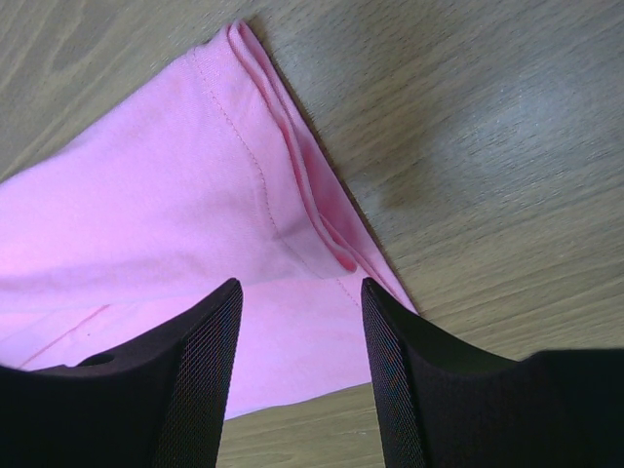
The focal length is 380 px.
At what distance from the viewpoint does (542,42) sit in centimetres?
13.0

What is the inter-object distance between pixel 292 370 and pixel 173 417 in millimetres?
171

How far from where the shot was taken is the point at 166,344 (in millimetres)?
84

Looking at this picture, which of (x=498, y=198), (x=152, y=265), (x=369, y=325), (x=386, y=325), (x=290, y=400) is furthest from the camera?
(x=290, y=400)

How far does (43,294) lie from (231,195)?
0.540 feet

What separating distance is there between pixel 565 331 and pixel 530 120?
0.357ft

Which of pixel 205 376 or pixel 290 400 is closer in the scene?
pixel 205 376

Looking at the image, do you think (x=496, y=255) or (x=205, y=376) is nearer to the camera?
(x=205, y=376)

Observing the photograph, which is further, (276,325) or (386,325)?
(276,325)

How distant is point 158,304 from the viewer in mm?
237

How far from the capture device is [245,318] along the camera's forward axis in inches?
9.01

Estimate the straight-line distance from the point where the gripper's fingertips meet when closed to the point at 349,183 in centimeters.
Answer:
5.3

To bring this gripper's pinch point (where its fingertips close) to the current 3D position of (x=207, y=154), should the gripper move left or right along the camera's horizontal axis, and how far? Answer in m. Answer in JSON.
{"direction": "left", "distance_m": 0.043}

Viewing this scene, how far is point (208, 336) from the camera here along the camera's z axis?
10.3 cm

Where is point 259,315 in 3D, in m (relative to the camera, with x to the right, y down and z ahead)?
(-0.032, 0.047, 0.225)

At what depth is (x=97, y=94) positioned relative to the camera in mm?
176

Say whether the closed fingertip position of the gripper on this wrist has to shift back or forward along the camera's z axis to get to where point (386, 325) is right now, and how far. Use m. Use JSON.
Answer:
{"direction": "back", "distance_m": 0.050}

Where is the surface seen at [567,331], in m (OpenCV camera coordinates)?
(0.125, 0.047, 0.187)

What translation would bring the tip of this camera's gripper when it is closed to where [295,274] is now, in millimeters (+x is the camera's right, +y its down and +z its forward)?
(-3, -1, 42)

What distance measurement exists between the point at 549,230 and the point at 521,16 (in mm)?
86

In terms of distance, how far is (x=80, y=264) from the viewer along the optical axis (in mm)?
231

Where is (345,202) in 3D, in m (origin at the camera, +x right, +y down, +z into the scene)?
(0.014, -0.015, 0.175)

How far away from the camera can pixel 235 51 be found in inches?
5.62

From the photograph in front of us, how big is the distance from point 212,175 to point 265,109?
0.142 feet

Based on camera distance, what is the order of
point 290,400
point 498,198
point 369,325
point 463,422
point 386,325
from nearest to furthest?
point 463,422
point 386,325
point 369,325
point 498,198
point 290,400

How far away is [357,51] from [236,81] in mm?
48

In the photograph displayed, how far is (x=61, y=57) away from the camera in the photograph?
0.558ft
